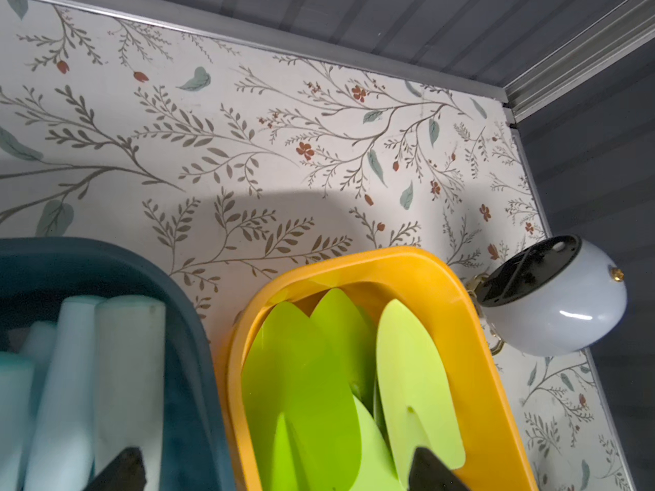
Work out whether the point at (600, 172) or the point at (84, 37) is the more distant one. The point at (600, 172)
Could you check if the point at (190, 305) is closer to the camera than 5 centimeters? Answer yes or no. No
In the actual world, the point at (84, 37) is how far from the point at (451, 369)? 30.0 centimeters
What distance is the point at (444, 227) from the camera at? 34.4 centimeters
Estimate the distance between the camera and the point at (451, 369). 22.9 centimeters
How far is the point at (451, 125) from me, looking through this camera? 39.9 centimeters
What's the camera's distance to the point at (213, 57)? 25.1 centimeters
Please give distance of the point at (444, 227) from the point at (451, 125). 11.8 centimeters
